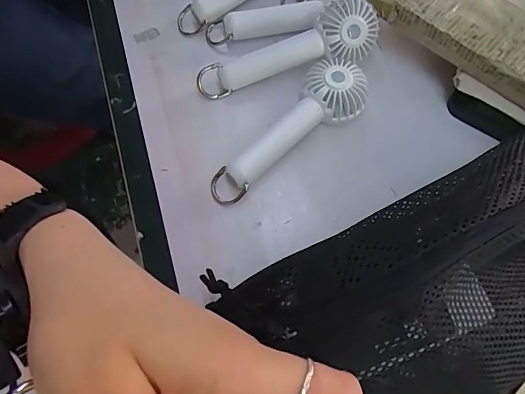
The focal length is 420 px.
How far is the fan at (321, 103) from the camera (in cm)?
34.6
